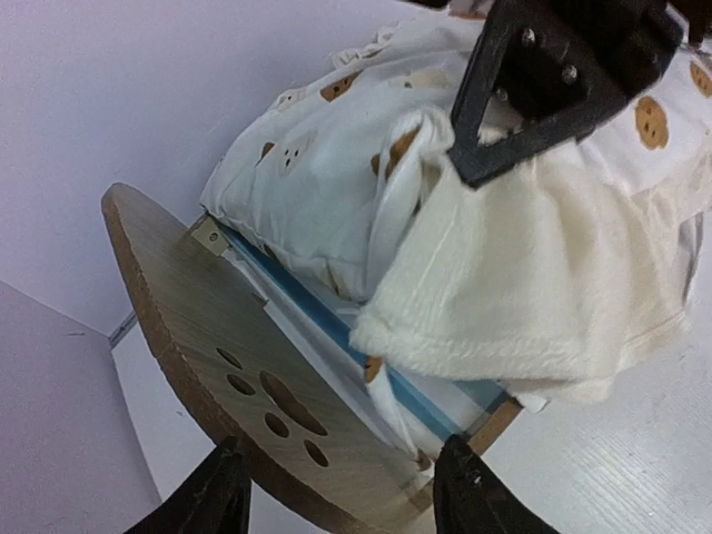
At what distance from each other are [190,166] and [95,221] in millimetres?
164

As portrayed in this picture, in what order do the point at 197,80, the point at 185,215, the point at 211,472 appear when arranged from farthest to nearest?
the point at 185,215, the point at 197,80, the point at 211,472

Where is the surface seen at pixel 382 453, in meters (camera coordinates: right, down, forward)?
(0.023, 0.125, 0.227)

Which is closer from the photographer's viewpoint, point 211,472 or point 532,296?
point 211,472

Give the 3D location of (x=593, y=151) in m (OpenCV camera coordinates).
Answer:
(0.135, -0.060, 0.172)

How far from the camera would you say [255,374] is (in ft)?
0.606

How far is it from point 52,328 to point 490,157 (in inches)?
24.00

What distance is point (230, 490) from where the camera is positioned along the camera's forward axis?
7.8cm

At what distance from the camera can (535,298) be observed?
0.102 meters

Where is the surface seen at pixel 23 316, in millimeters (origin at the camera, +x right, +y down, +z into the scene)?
(-462, 79, 404)

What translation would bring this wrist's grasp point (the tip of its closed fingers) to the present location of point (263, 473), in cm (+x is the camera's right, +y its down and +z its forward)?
(-2.9, 2.4, 2.7)

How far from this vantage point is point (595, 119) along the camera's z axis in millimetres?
114

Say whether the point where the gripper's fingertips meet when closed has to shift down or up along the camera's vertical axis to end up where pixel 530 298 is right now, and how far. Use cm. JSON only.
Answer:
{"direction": "up", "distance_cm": 4.2}

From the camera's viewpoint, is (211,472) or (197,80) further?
(197,80)

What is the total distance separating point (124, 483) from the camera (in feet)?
1.195

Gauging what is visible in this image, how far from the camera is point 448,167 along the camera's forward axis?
122 mm

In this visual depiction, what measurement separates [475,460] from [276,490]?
7.9cm

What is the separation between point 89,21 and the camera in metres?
0.312

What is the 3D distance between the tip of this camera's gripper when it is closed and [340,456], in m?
0.091

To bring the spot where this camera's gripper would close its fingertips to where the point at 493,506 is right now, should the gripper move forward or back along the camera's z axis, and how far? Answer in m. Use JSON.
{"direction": "back", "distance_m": 0.034}

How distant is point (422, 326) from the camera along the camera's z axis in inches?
4.12

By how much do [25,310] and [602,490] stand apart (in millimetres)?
721

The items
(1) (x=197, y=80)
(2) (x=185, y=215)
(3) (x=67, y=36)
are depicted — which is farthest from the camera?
(2) (x=185, y=215)

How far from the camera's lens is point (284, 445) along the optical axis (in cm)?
13.8

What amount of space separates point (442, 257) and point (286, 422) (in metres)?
0.107

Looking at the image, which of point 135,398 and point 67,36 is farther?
point 135,398

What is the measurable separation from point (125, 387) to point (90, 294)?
0.158 meters
